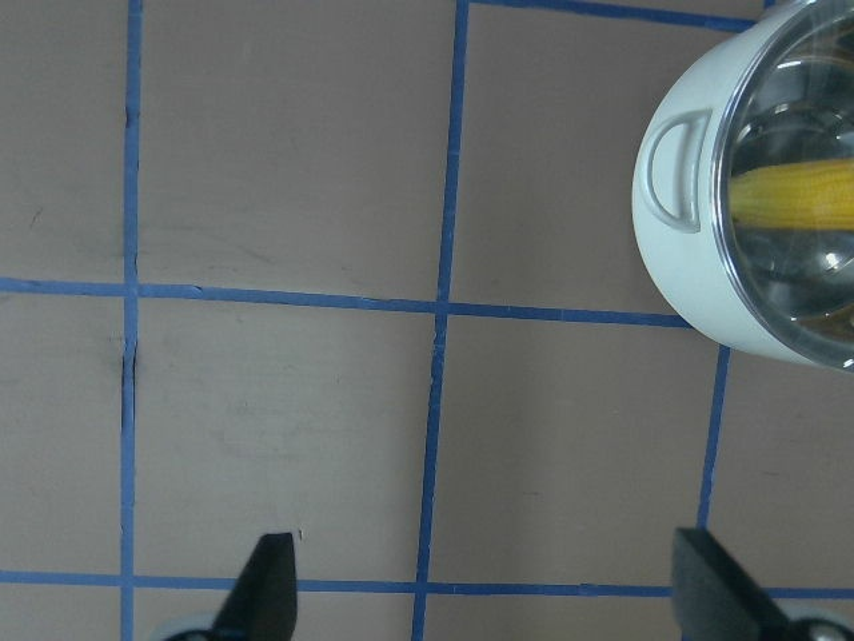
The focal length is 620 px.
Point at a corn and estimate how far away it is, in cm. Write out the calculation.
Location: (798, 194)
Opposite edges: (791, 164), (791, 227)
Apparent span = 227 - 164 = 63 px
Real span ≈ 4.3 cm
Distance from the camera = focal length * real span / apparent span = 620 * 4.3 / 63 = 42.3 cm
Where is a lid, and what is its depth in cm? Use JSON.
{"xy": [783, 170], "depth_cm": 42.3}
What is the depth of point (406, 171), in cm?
47.8
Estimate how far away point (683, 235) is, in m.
0.399
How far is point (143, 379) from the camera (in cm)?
48.2
